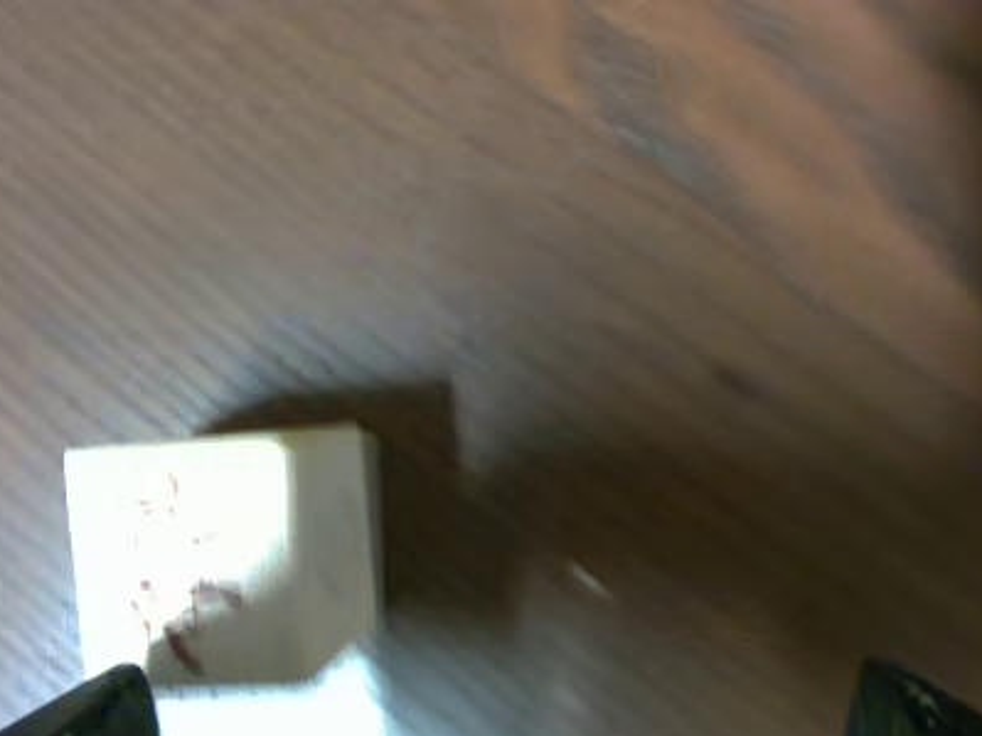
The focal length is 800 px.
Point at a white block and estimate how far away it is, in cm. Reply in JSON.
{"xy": [225, 532], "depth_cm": 9.4}
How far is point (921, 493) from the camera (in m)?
0.11
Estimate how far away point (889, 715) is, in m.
0.08
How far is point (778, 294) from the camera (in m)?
0.11
